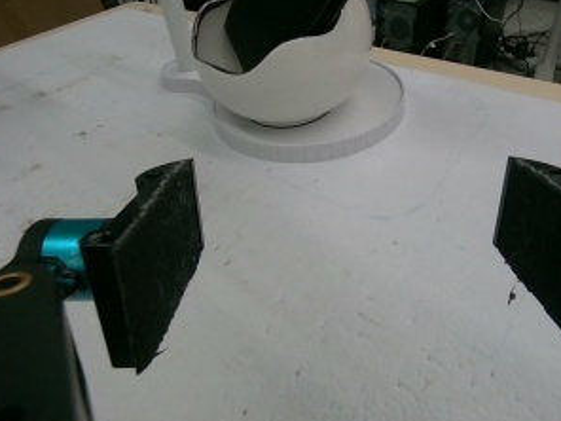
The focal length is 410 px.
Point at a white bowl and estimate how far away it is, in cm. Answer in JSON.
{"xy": [300, 82], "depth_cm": 27.1}
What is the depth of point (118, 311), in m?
0.074
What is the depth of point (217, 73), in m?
0.278
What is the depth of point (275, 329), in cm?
20.6
